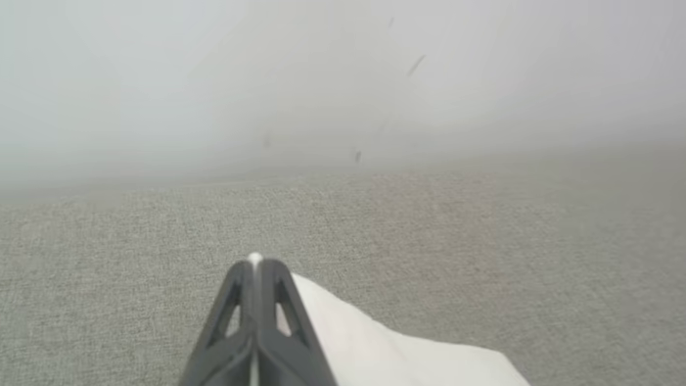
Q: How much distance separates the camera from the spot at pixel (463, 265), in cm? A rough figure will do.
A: I'd estimate 24 cm.
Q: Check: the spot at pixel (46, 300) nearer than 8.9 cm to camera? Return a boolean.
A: false
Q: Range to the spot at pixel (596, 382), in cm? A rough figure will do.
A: It's about 20 cm away.
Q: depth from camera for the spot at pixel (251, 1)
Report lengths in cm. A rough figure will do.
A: Its depth is about 33 cm.
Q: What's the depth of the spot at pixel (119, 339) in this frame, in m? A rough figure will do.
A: Maybe 0.16 m.
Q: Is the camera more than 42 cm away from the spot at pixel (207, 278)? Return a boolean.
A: false
